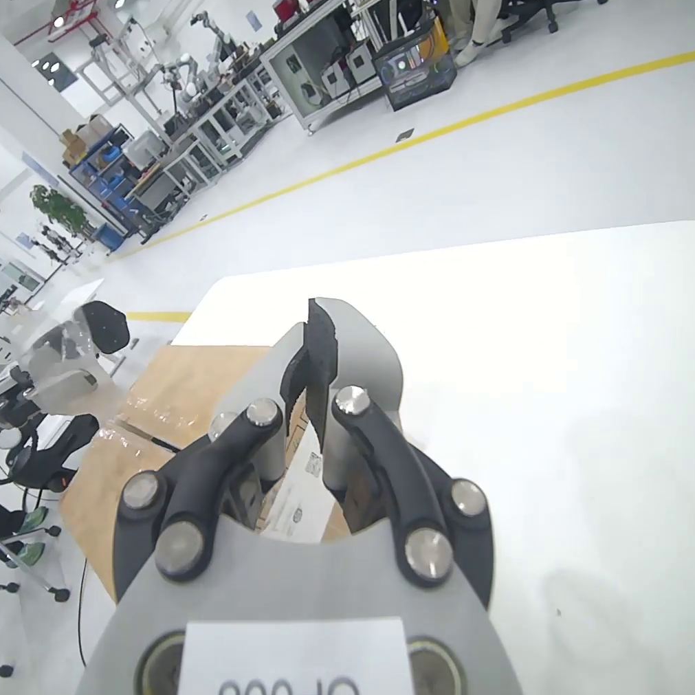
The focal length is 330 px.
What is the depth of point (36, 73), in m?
4.511
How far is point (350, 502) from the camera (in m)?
0.087
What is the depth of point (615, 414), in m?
0.259
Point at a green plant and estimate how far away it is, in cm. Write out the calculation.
Position in the image: (60, 210)
Opposite edges: (31, 191), (91, 231)
Size in pixels = √((91 − 31)² + (231 − 191)²) = 72 px
Physical size ≈ 108.5 cm
Depth = focal length × physical size ÷ size in pixels = 330 × 108.5 ÷ 72 = 497.3 cm
